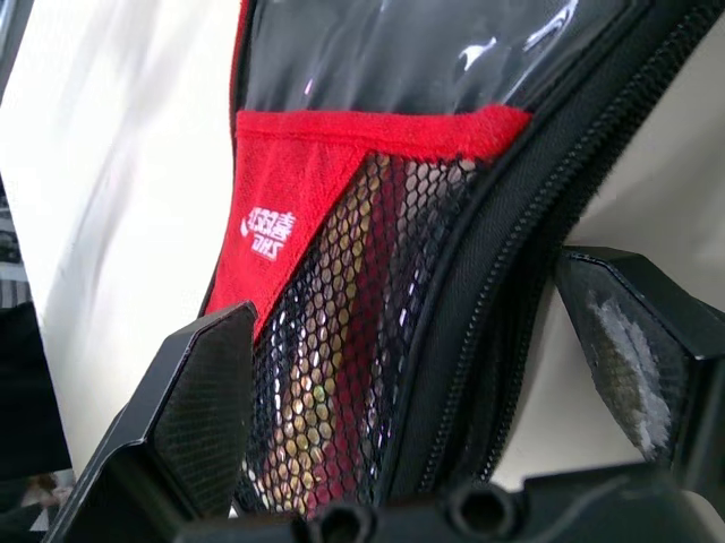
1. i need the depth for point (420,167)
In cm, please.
Depth: 9.8 cm.
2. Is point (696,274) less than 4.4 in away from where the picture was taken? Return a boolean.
true
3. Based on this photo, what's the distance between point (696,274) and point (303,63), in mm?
Close to 128 mm.
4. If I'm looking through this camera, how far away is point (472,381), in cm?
About 8.8 cm.
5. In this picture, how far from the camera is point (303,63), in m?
Looks like 0.151 m.
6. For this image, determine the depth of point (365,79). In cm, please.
I'd estimate 12.4 cm.
